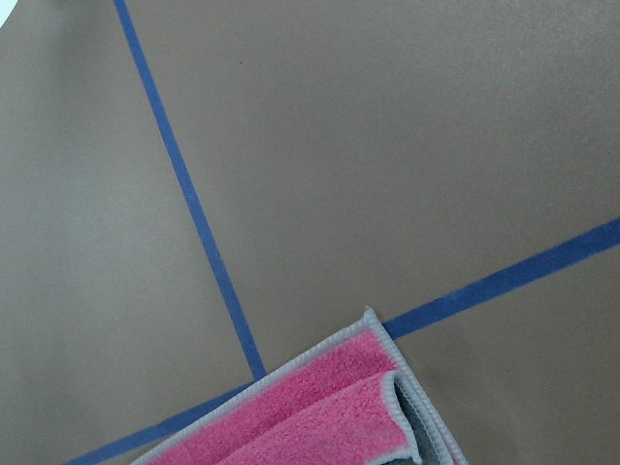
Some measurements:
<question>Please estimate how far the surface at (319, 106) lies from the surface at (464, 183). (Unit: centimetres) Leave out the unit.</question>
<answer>9</answer>
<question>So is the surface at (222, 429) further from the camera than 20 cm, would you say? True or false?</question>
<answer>true</answer>
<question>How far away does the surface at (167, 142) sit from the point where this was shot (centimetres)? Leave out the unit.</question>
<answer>31</answer>
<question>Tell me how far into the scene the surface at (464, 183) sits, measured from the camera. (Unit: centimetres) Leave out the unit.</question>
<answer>22</answer>
